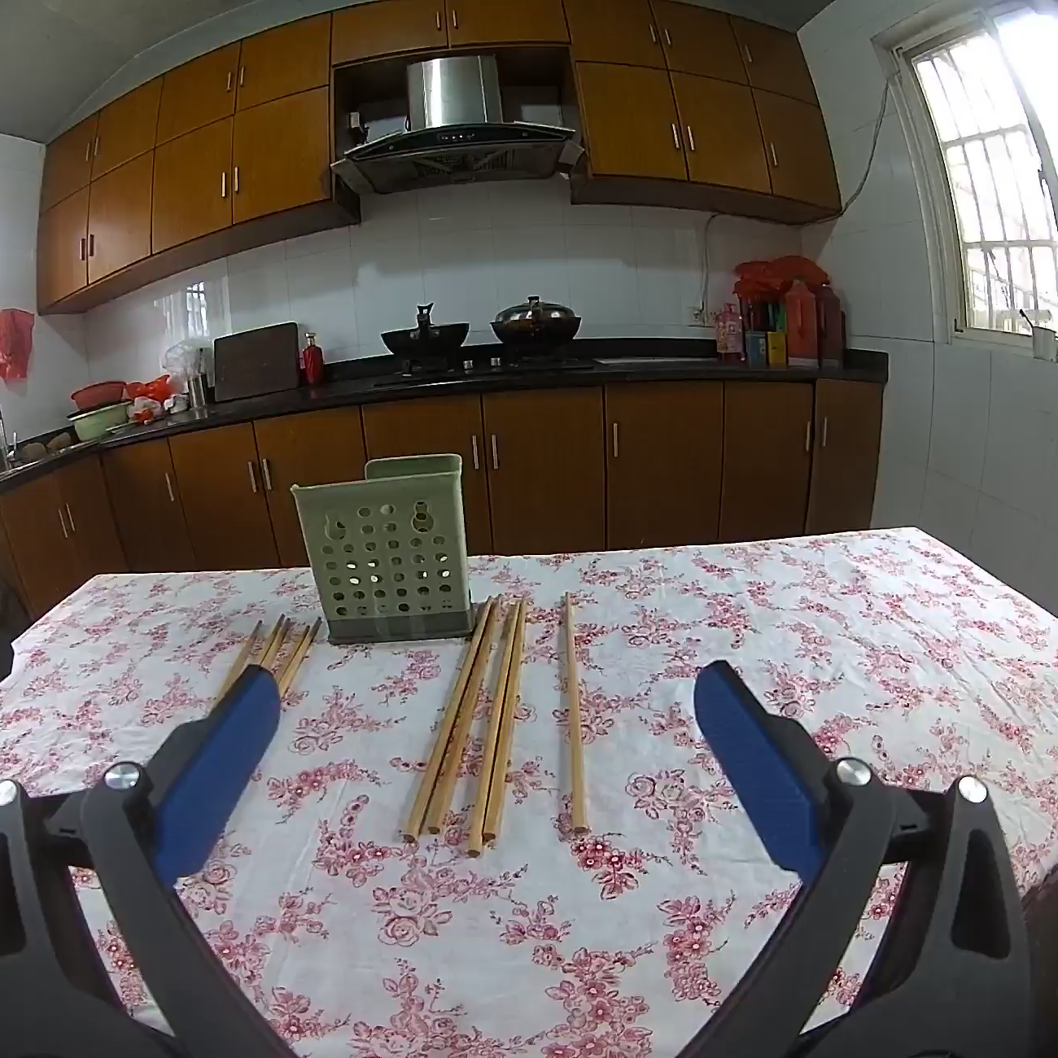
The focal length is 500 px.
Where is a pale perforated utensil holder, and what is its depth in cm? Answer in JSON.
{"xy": [385, 538], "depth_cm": 37.2}
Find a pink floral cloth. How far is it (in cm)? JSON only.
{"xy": [606, 942], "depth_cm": 15.7}
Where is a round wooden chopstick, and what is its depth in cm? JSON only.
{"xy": [466, 666], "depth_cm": 35.8}
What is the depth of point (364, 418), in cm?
146.2
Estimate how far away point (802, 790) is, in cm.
6.2
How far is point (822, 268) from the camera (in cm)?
160.1
